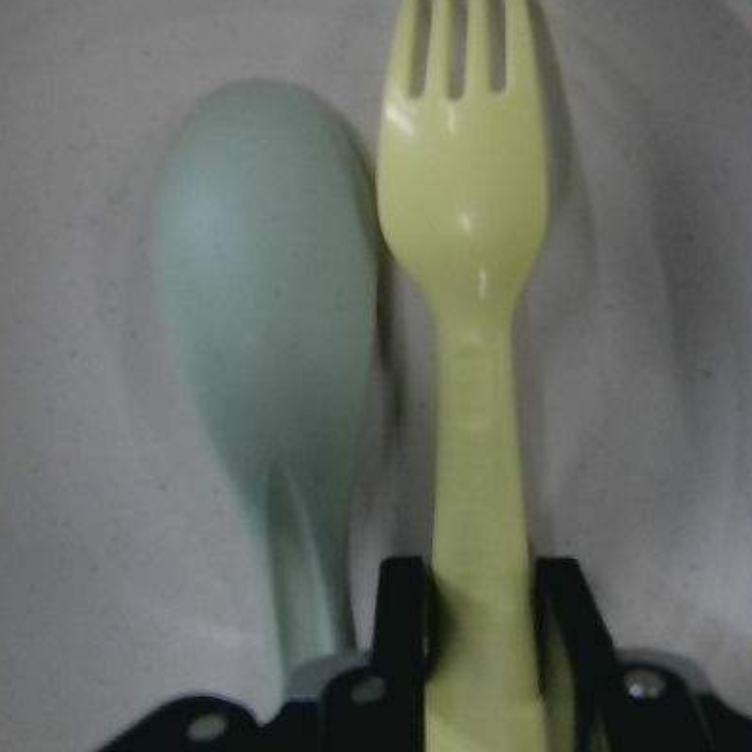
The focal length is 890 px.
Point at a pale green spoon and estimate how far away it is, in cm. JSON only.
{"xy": [263, 215], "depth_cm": 13.9}
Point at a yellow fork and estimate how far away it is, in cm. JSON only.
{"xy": [462, 154], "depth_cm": 13.9}
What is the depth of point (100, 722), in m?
0.160
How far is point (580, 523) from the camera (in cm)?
15.9
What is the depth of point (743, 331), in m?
0.154
